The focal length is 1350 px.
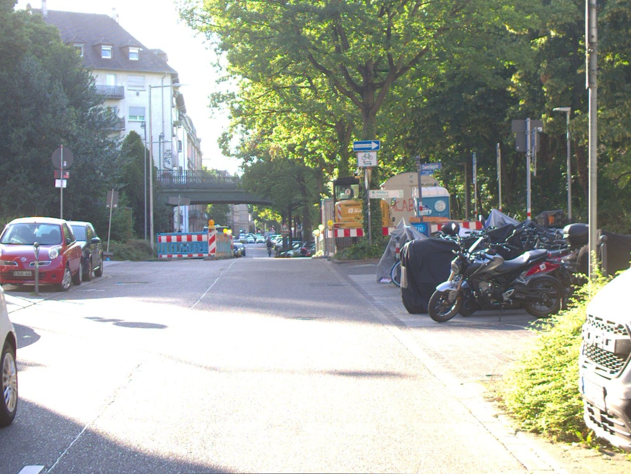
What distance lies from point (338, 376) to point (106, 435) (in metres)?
3.84

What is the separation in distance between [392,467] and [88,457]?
6.20ft

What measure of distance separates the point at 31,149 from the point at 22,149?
1.72 meters

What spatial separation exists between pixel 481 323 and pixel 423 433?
370 inches

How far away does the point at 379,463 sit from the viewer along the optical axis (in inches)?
331

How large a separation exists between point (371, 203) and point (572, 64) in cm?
858

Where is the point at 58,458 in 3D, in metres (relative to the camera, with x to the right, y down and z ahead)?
(-1.60, 1.37, 8.39)

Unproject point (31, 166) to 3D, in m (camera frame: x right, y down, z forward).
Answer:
(-11.87, -2.93, 56.32)

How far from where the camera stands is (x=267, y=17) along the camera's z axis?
119 feet

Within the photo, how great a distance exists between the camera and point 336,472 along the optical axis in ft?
26.5

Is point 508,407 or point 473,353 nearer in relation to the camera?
point 508,407

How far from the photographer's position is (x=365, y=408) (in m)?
10.8

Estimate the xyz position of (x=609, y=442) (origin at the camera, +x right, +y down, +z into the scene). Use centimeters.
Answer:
(157, 109, 723)

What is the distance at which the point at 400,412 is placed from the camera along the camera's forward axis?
34.3 feet

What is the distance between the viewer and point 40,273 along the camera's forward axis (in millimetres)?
27857

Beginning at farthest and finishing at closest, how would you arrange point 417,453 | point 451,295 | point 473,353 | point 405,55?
point 405,55
point 451,295
point 473,353
point 417,453

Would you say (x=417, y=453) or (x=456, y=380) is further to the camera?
(x=456, y=380)

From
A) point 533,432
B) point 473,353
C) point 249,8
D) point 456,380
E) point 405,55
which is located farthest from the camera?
point 249,8

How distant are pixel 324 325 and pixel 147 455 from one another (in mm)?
10161

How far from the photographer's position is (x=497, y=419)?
10146 mm

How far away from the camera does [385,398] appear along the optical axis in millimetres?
11196

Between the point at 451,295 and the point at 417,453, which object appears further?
the point at 451,295

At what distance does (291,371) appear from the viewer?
13.0m
